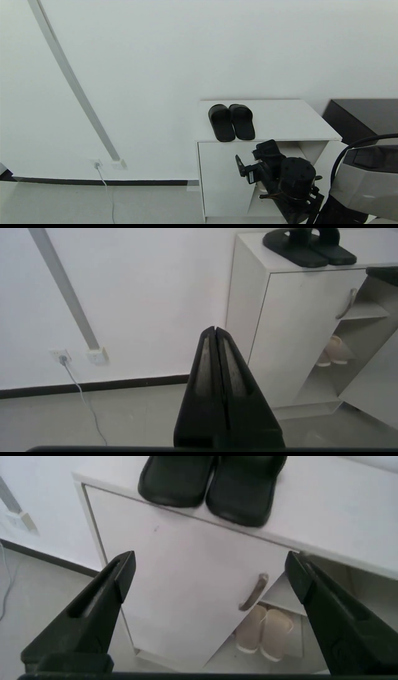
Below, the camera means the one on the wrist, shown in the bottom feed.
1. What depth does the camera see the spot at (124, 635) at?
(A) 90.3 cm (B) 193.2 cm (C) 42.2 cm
A
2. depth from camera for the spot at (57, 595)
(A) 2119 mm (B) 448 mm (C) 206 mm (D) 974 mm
D
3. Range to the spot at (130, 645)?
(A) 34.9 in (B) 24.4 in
A
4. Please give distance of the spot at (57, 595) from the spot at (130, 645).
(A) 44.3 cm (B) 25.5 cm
A
